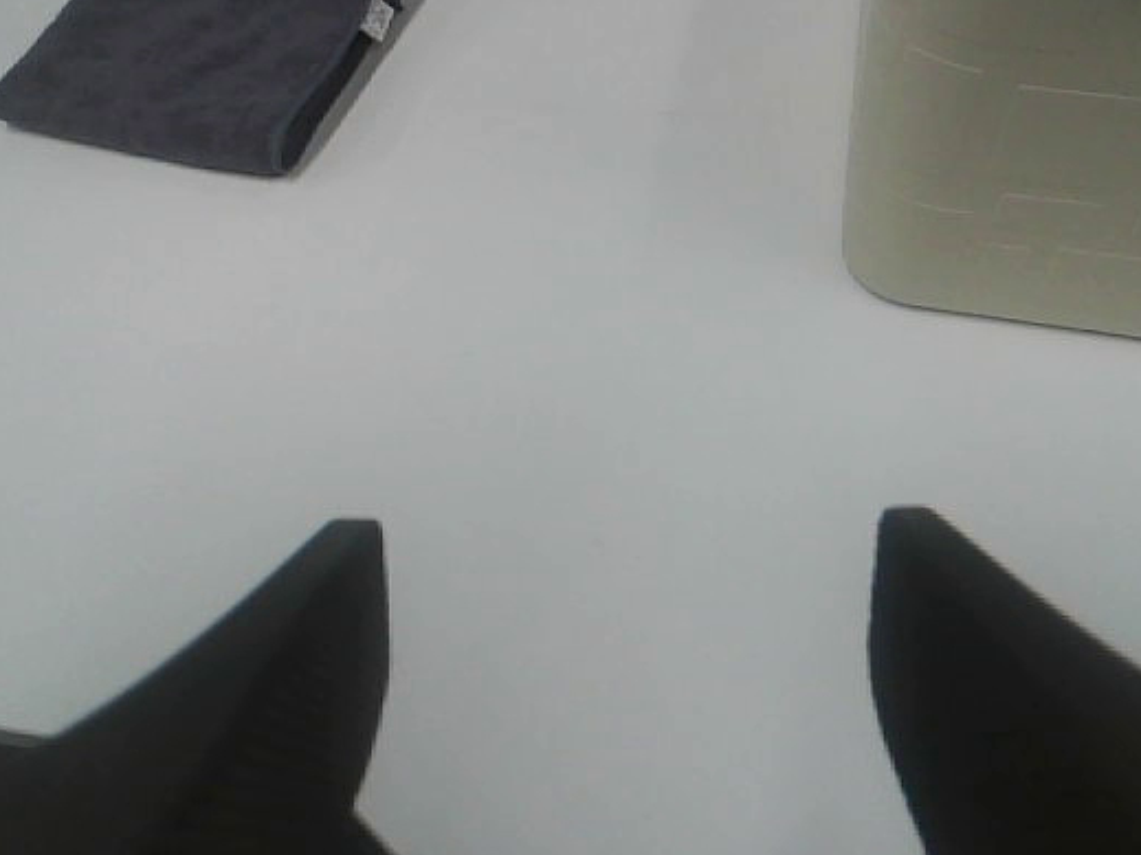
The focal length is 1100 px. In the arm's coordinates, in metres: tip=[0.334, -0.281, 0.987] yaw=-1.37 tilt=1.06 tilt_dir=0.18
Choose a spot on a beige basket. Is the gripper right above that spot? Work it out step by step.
Beige basket: pixel (1089, 124)
Spot straight below the gripper: below the picture
Error right in the picture ≈ 0.166 m
Error up in the picture ≈ 0.229 m
Picture right, in the arm's axes = (cos(yaw), sin(yaw)) = (cos(-1.37), sin(-1.37)) = (0.199, -0.980)
Picture up, in the arm's axes = (-sin(yaw), cos(yaw)) = (0.980, 0.199)
Move = error right × picture right + error up × picture up = 0.166 × (0.199, -0.980) + 0.229 × (0.980, 0.199) = (0.257, -0.117) m
Target = tip + move = (0.334, -0.281) + (0.257, -0.117) = (0.591, -0.398) m
Length of the move = √(0.257² + (-0.117)²) = 0.282 m
Lined up (within 0.02 m)? 0.282 ≥ 0.02, so no
